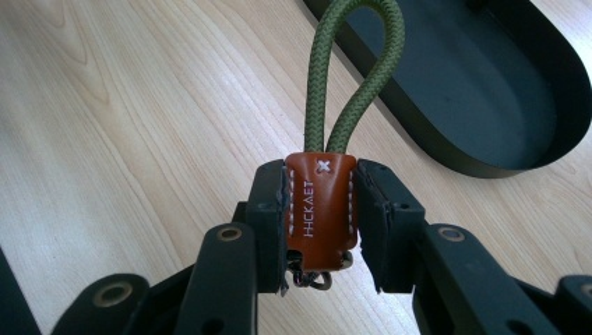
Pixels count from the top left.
Prompt: Depth estimate for point x=211, y=155, please.
Response: Somewhere near 8.8 inches.

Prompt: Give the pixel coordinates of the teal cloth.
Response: I don't see a teal cloth.

Prompt: By how much does the camera's distance to point x=469, y=224 exceed its distance to the keychain at x=321, y=210?
Response: by 5.5 inches

